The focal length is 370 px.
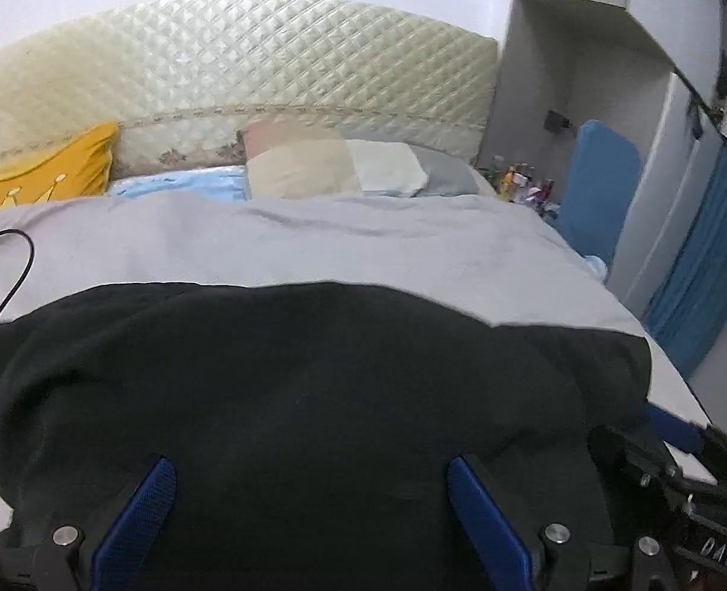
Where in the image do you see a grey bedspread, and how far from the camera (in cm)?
(259, 242), 55.1 cm

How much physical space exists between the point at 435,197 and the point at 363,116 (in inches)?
14.79

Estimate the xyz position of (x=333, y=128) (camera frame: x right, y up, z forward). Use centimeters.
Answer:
(-7.1, 47.7, 96.6)

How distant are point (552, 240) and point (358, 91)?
64.1 centimetres

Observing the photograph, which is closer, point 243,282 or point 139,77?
point 243,282

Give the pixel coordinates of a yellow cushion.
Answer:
(38, 177)

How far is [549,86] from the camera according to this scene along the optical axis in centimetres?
109.3

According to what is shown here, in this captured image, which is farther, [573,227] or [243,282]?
[573,227]

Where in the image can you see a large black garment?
(295, 391)

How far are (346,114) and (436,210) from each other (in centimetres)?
44.1

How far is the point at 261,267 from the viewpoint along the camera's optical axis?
505mm

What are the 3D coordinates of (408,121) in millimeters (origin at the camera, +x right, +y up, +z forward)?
(148, 529, 1024)

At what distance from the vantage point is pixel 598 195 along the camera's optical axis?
2.868 ft

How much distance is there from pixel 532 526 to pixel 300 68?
1049 mm

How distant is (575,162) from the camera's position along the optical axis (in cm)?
82.3

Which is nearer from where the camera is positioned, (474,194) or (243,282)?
(243,282)

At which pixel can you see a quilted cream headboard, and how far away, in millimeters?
(223, 63), 781 millimeters

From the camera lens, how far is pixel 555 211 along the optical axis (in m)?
1.168

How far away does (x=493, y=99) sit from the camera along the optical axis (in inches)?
42.40

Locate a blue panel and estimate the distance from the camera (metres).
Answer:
(599, 188), 0.863 metres

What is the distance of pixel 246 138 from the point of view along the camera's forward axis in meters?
0.860

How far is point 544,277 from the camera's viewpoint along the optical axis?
2.130 ft
